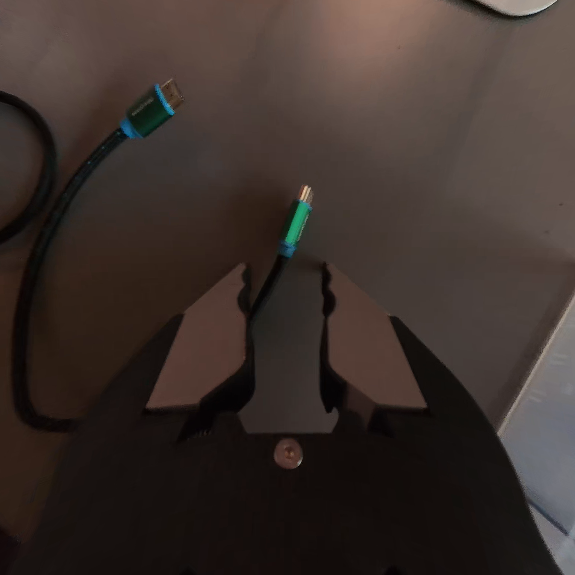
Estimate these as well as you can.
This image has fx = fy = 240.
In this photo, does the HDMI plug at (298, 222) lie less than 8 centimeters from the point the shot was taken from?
No
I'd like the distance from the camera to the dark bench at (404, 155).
Around 0.157 meters
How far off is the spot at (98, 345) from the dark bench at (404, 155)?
Around 0.237 meters
